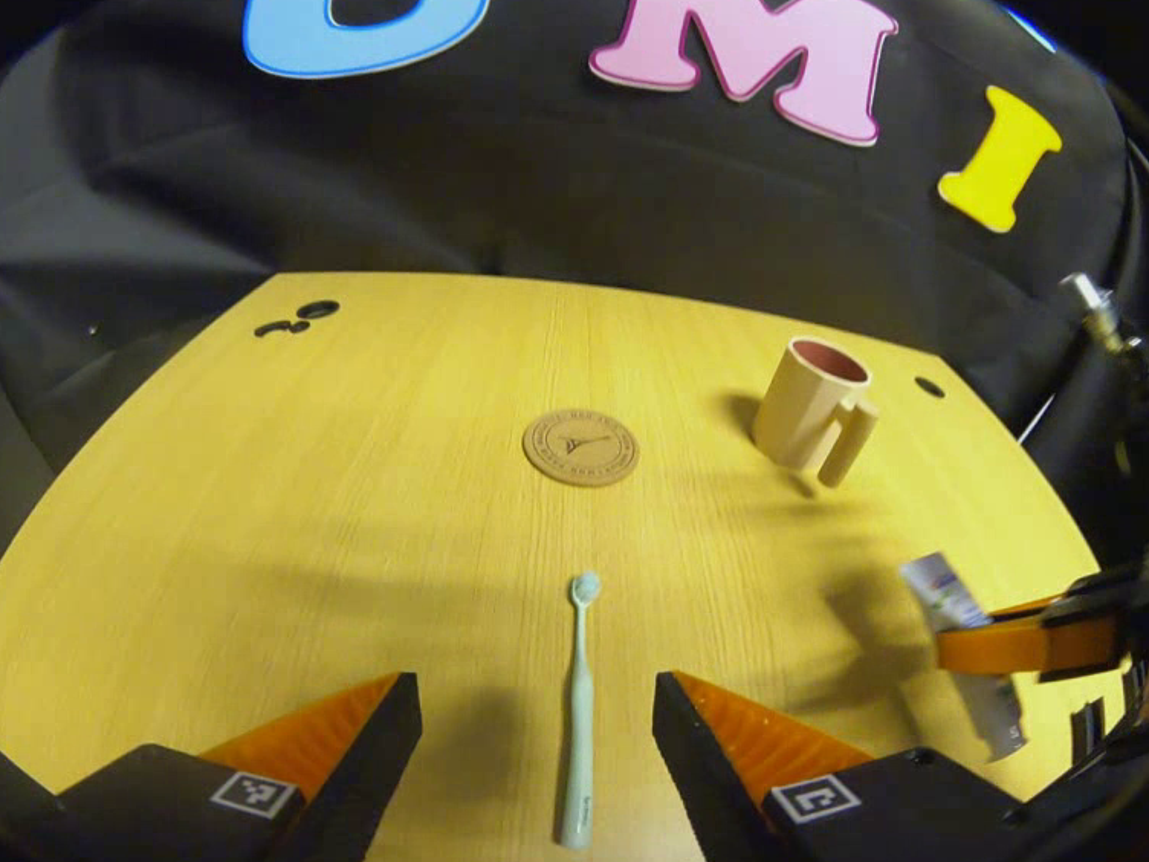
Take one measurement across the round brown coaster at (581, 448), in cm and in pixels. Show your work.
True size ≈ 8.7 cm
Edges: (523, 447), (637, 447)
Size in the image = 637 − 523 = 114 px
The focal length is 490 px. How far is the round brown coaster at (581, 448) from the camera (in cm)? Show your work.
Depth = focal length × true size / size in the image = 490 × 8.7 / 114 = 37.4 cm
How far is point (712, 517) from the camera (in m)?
0.323
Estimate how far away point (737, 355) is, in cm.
52.2
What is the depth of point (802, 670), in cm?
23.2
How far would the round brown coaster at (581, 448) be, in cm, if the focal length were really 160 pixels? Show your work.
Depth = focal length × true size / size in the image = 160 × 8.7 / 114 = 12.2 cm
